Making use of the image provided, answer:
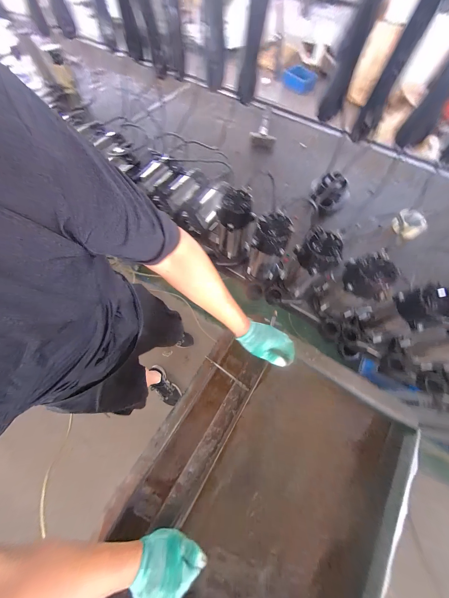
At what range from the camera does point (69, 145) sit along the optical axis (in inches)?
6.68

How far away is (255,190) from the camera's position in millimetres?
852

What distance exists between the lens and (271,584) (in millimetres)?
475

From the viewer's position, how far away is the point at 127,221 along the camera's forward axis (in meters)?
0.24

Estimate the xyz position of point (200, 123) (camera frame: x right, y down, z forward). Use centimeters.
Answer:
(-12.1, -90.7, 101.0)

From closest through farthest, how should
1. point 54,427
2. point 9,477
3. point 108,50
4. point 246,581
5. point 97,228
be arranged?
1. point 97,228
2. point 246,581
3. point 108,50
4. point 9,477
5. point 54,427

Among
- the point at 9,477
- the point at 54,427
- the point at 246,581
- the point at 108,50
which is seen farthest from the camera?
the point at 54,427

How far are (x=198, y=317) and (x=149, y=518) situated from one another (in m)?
1.02

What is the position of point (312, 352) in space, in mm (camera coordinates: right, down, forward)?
(267, 164, 595)

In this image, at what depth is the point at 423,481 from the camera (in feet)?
2.90

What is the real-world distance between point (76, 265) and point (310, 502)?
810 millimetres

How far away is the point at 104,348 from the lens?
436mm

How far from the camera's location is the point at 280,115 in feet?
3.51

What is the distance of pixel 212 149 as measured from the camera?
0.80 metres

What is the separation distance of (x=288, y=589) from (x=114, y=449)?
34.46 inches

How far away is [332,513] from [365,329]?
49.9cm

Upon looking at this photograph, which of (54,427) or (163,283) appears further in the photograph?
(163,283)

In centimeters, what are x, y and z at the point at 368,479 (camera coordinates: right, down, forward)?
(38.6, 48.4, 52.6)

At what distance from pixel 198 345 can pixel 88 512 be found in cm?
86.7

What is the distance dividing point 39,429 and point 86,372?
36.77 inches

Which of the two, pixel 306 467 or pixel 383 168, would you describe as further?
pixel 383 168

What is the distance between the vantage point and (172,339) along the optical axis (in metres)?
0.87

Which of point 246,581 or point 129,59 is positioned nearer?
point 246,581
